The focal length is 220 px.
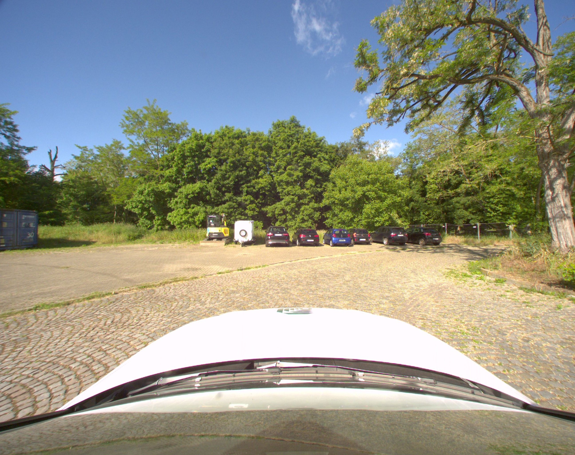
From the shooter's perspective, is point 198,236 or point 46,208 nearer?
point 198,236

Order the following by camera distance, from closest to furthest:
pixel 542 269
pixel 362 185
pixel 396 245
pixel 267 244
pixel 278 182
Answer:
pixel 542 269, pixel 267 244, pixel 396 245, pixel 362 185, pixel 278 182

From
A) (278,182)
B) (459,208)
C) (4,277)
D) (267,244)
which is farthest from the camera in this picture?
(459,208)

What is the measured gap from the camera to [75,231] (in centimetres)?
1881

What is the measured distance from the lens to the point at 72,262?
364 inches

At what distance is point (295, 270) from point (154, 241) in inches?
691

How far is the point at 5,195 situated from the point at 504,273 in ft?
134

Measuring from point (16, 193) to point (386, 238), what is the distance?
38985 millimetres

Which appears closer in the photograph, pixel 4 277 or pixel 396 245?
pixel 4 277

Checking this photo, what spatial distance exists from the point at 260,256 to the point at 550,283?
10264 mm

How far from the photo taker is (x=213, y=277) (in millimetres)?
6892

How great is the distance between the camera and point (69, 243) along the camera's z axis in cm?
1693

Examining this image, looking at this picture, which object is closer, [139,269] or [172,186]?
[139,269]

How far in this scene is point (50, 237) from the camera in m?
16.6

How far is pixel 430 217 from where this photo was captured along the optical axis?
40.7 meters

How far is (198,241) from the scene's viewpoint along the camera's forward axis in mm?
20126

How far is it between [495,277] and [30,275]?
47.7ft

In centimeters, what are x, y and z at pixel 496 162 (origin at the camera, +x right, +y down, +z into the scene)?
(1663, -506, 1743)

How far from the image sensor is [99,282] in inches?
242

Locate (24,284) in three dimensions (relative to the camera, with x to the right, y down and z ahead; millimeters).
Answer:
(-7389, 1583, 5962)

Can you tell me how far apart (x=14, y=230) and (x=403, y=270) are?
74.0ft

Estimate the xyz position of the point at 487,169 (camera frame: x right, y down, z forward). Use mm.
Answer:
(15479, -4399, 17015)

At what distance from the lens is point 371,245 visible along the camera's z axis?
18615 millimetres
